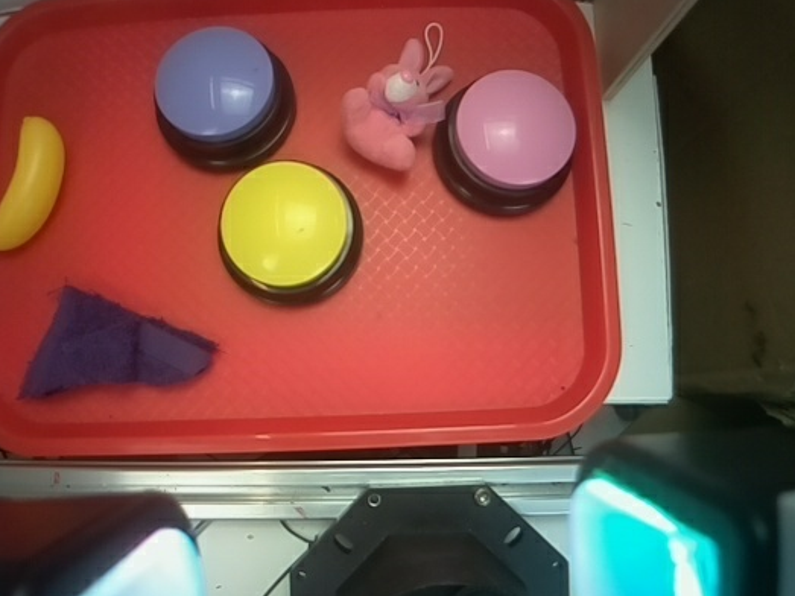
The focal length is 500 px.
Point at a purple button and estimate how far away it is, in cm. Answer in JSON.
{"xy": [219, 87], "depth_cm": 29.6}
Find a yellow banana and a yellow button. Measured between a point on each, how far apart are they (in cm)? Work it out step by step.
Yellow banana: at (26, 181), depth ≈ 30.2 cm
Yellow button: at (288, 227), depth ≈ 28.6 cm
Offset in the image plane ≈ 17.6 cm
Depth offset = 30.2 - 28.6 = 1.6 cm
Distance = sqrt(offset in the image plane^2 + depth offset^2) = sqrt(17.6^2 + 1.6^2) = 17.7 cm
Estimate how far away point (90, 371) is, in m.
0.29
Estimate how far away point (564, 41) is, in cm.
33.4
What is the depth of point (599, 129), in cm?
32.0
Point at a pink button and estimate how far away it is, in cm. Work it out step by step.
Pixel: (513, 131)
Edges: (455, 129), (575, 129)
Apparent span = 575 - 455 = 120 px
Real span ≈ 7.4 cm
Distance from the camera = focal length * real span / apparent span = 500 * 7.4 / 120 = 30.8 cm
